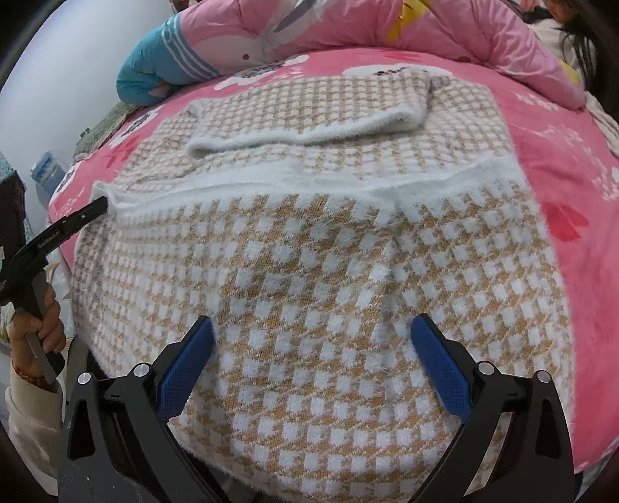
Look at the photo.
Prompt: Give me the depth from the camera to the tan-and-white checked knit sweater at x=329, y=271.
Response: It's roughly 10.2 cm from the lens.

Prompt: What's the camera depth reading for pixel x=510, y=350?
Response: Pixel x=510, y=350 sits about 7.4 cm away.

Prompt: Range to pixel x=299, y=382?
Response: It's 9.2 cm away.

